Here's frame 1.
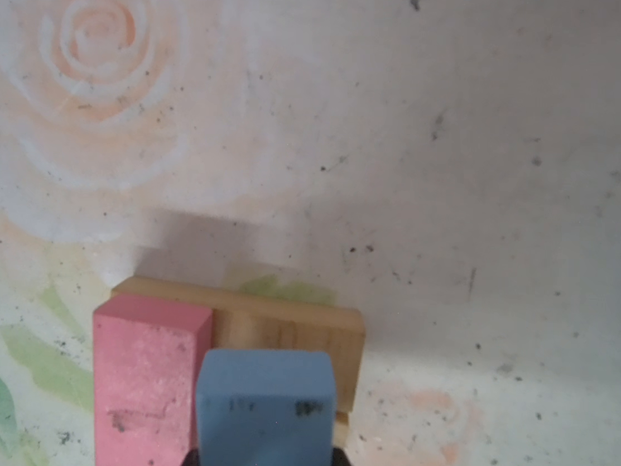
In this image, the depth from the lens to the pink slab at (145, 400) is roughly 9.3 centimeters.
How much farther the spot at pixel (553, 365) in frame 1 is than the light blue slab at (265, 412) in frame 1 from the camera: 4.7 centimeters.
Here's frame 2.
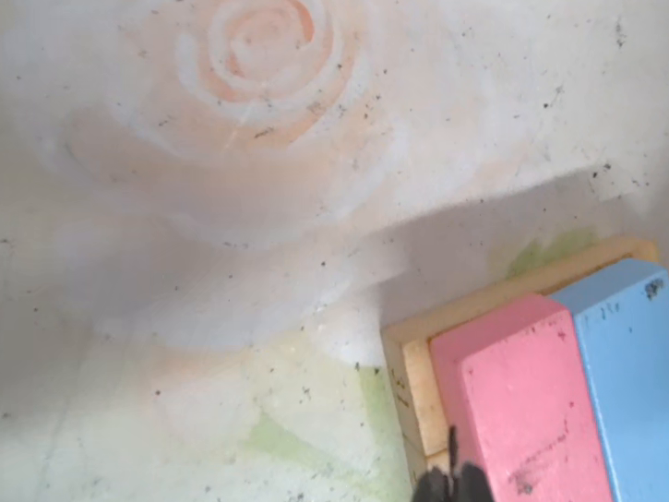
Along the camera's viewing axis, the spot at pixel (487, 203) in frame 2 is 15.5 centimeters out.
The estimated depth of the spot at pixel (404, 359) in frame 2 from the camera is 14.0 centimeters.
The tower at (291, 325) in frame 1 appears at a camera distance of 10.4 centimeters.
